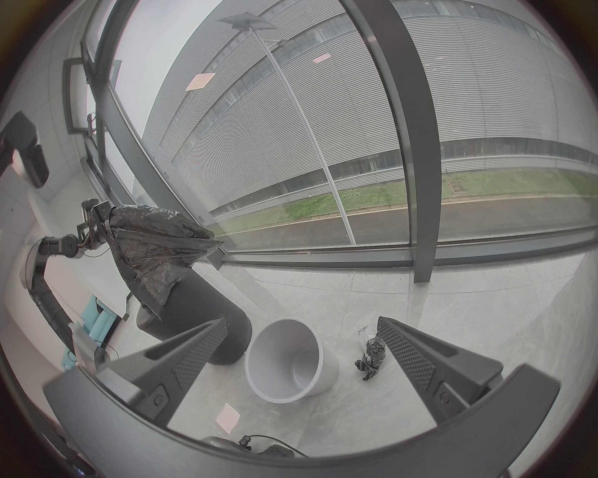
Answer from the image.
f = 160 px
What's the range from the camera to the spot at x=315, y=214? around 724mm
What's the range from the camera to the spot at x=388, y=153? around 434mm
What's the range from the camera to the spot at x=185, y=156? around 754mm
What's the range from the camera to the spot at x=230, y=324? around 612mm
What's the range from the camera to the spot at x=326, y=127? around 453mm
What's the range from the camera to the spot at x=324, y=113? around 421mm
